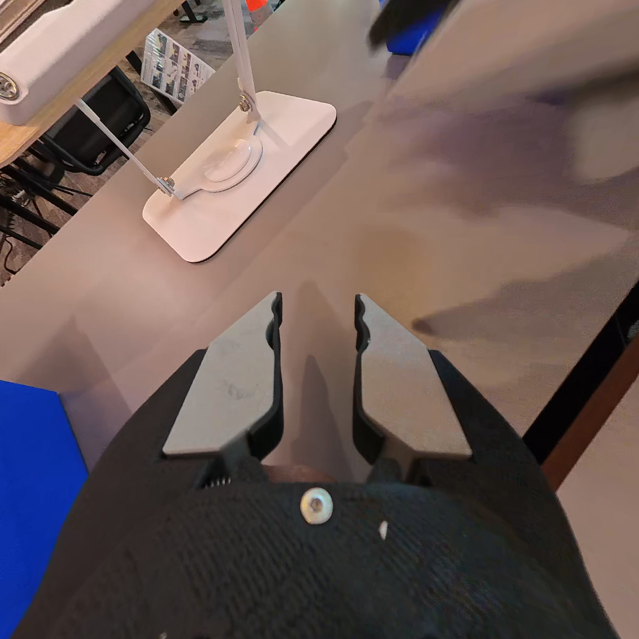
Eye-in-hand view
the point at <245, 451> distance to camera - 67 millimetres
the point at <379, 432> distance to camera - 68 millimetres
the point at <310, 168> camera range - 266 millimetres
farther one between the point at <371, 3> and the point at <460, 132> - The point at <371, 3>
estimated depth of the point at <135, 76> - 2823 millimetres
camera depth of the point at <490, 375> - 148 millimetres
